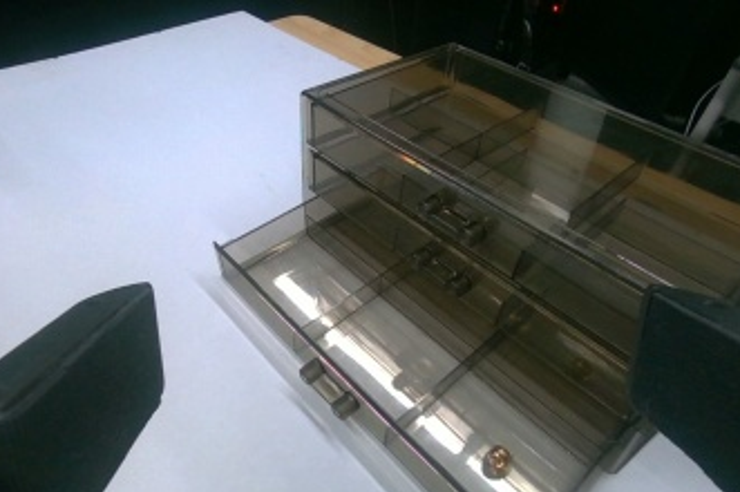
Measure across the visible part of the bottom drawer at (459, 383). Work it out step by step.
Physical size ≈ 22.2 cm
Opposite edges: (253, 232), (585, 476)
Size in the image = √((585 − 253)² + (476 − 232)²) = 412 px
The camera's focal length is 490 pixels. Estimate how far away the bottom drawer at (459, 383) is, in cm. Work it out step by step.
Distance = focal length × physical size / size in the image = 490 × 22.2 / 412 = 26.4 cm
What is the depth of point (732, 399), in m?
0.069
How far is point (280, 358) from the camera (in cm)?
27.1
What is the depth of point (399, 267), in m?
0.281
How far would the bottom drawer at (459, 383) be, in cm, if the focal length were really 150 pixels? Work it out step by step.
Distance = focal length × physical size / size in the image = 150 × 22.2 / 412 = 8.1 cm
